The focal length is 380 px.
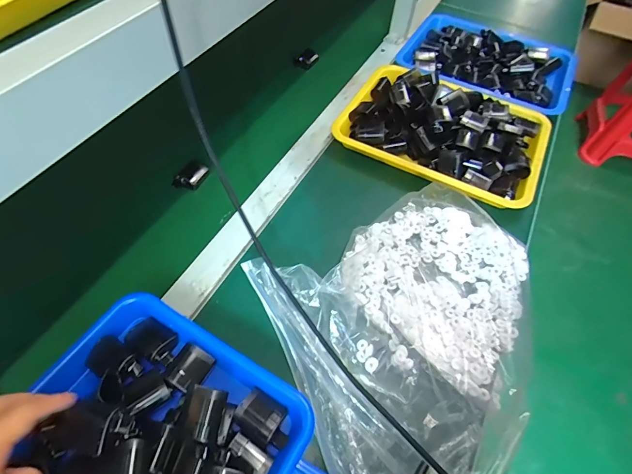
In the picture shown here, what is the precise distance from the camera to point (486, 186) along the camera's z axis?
0.620 metres

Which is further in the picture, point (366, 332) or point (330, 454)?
point (366, 332)

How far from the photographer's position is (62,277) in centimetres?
62.0

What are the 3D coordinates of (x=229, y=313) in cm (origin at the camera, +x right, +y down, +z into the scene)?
(-10.9, 9.7, 46.9)

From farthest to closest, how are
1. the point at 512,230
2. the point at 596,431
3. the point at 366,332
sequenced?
1. the point at 596,431
2. the point at 512,230
3. the point at 366,332

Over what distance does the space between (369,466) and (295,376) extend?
0.382 feet

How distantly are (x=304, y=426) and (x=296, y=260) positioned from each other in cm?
24.1

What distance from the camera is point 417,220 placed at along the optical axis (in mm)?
568

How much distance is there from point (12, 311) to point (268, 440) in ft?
1.675

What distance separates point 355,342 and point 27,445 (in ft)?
1.067

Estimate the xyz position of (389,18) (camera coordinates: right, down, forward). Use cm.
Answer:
(17.1, -51.2, 88.9)

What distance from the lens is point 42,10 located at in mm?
276

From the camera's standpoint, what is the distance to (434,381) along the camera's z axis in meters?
0.424

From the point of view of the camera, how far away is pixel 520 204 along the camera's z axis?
577 mm

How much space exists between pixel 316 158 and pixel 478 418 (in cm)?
43.5

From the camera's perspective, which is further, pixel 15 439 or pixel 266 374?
pixel 266 374

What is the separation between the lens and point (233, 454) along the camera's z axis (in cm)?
33.4

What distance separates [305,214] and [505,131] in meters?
0.375

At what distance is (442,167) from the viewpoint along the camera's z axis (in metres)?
0.609

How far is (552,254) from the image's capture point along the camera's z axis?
161.2 cm

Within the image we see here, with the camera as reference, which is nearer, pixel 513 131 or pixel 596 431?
pixel 513 131

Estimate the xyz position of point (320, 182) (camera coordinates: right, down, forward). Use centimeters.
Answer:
(0.6, -9.0, 61.8)

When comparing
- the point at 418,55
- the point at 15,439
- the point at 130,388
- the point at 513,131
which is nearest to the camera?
the point at 15,439
